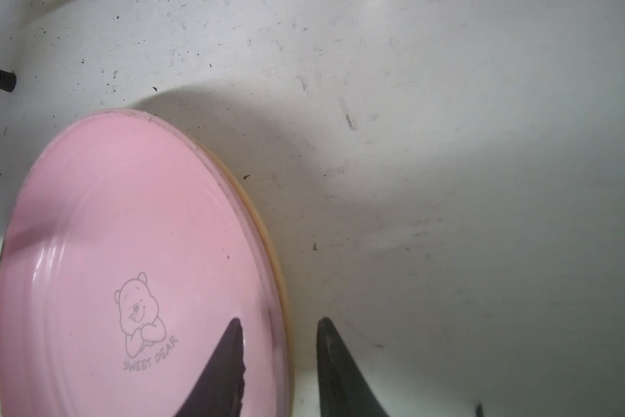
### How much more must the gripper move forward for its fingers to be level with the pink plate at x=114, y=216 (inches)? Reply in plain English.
Depth-wise, along the approach, the pink plate at x=114, y=216 lies in front of the fingers by 2.5 inches.

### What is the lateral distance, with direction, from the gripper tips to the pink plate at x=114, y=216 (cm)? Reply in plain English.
The lateral offset of the pink plate at x=114, y=216 from the gripper fingertips is 9.3 centimeters left.

